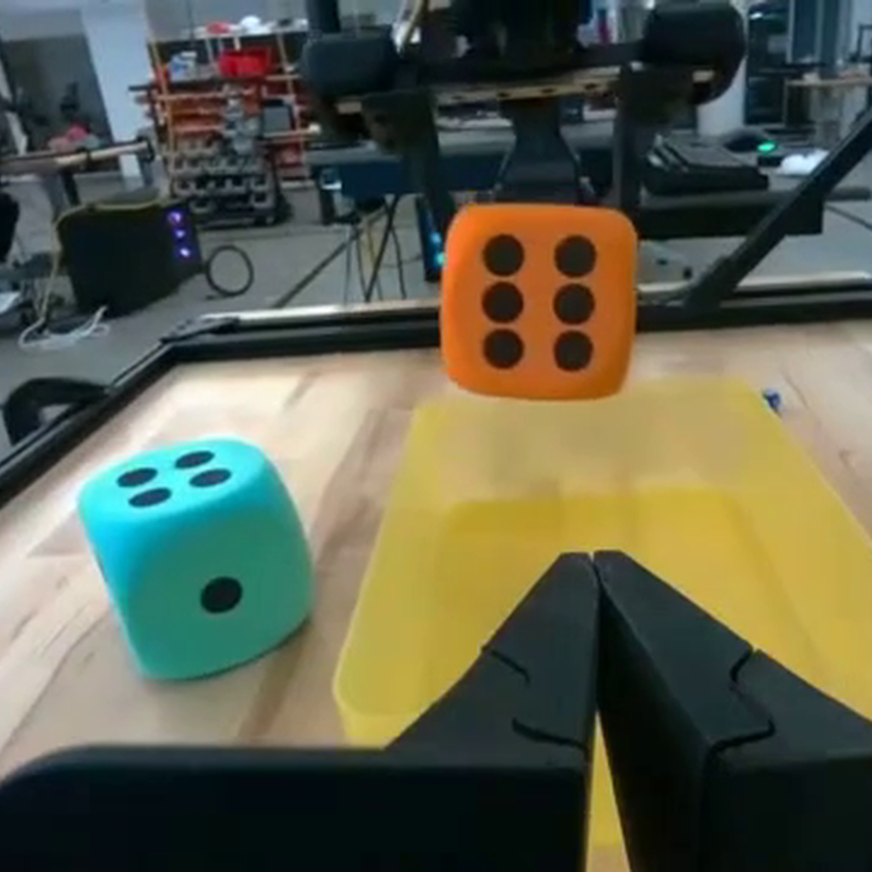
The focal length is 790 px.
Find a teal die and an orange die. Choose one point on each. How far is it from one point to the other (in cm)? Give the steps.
Teal die: pixel (190, 519), depth ≈ 31.9 cm
Orange die: pixel (541, 257), depth ≈ 32.0 cm
Gap in the image plane ≈ 17.9 cm
Depth gap = 32.0 - 31.9 = 0.1 cm
Straight-line distance = √(gap in the image plane² + depth gap²) = √(17.9² + 0.1²) = 17.9 cm
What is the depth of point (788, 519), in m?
0.372
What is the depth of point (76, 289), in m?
4.389
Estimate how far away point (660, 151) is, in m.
1.247
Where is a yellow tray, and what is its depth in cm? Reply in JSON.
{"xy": [664, 473], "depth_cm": 47.5}
